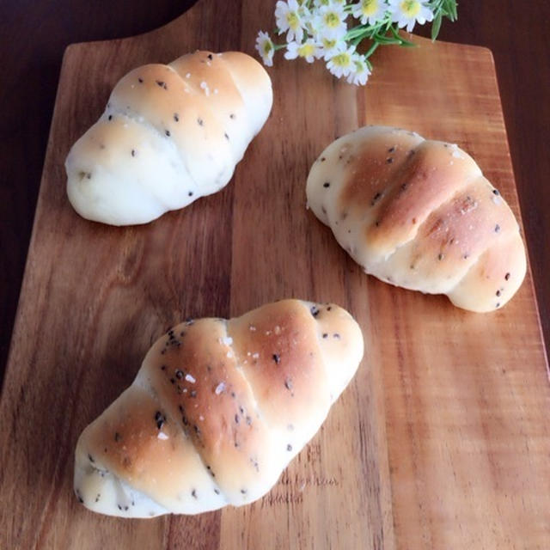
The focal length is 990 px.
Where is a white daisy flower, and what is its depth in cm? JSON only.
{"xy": [302, 51], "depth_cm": 47.7}
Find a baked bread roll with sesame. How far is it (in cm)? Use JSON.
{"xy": [218, 411], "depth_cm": 37.6}
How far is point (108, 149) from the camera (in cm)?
43.0
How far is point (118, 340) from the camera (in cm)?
43.6
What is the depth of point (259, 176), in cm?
47.5
